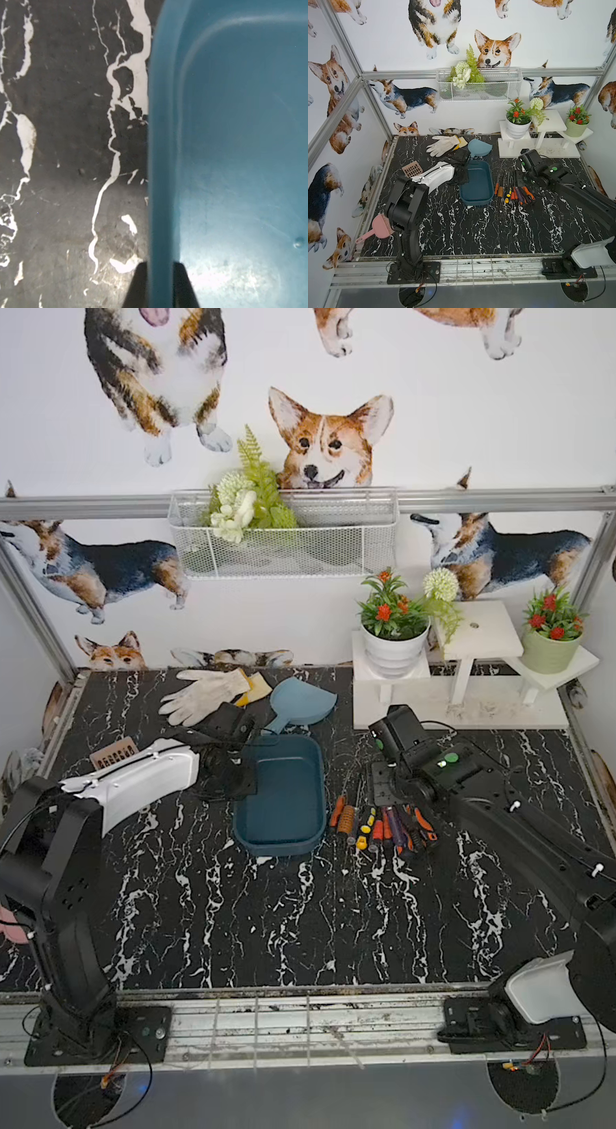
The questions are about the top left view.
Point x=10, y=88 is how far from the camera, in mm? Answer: Roughly 125 millimetres from the viewpoint.
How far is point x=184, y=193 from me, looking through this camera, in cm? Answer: Depth: 13.6 centimetres.
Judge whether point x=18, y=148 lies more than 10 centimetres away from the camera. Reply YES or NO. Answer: YES.
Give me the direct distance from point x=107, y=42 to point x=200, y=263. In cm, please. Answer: Estimated: 11.3 centimetres.
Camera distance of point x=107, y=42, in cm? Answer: Close to 12.2 centimetres.
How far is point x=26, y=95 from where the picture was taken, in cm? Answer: 12.6 centimetres.
